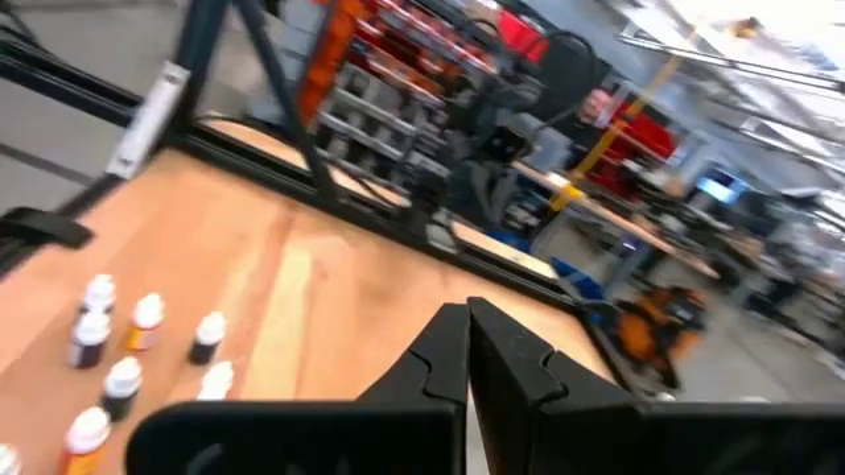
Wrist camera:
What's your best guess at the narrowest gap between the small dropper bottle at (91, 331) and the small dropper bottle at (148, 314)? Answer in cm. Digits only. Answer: 1.9
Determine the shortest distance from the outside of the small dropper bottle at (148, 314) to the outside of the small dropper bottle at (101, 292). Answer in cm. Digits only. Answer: 1.5
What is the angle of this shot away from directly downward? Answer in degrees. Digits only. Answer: 65
